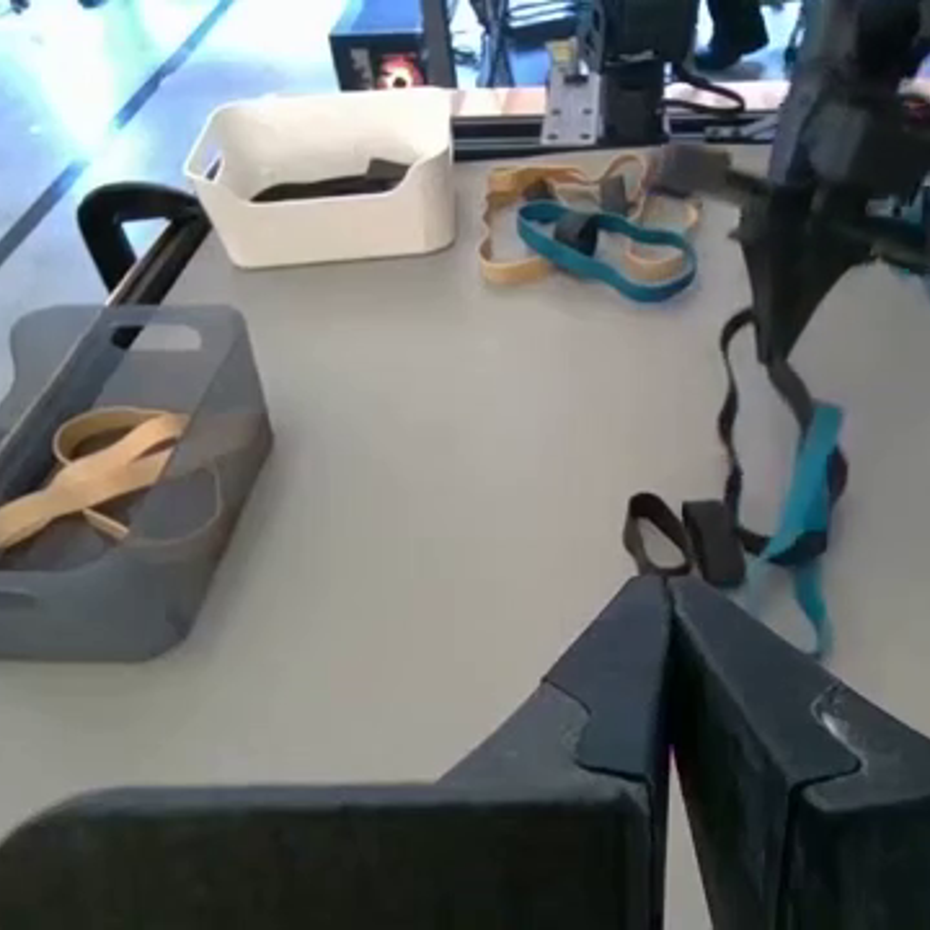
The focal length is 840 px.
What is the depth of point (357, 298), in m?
0.62
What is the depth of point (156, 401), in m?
0.51
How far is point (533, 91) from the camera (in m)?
0.86
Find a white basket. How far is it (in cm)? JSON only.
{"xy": [277, 140], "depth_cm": 71.9}
